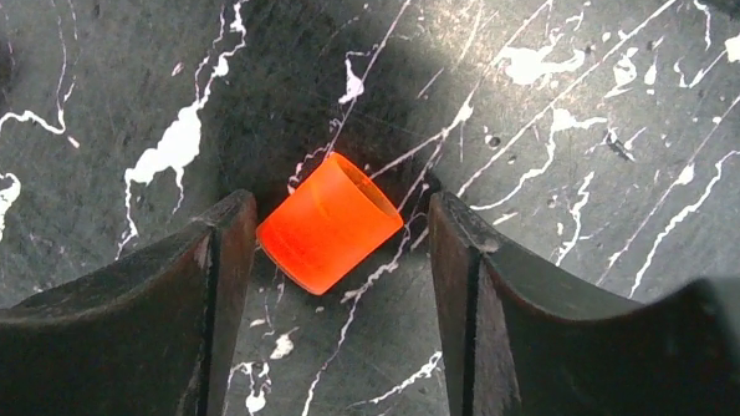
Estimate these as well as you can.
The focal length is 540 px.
The camera sees the orange cap at 335,219 at a depth of 134 millimetres.
The real width of the orange cap at 335,219 is roughly 32 millimetres.
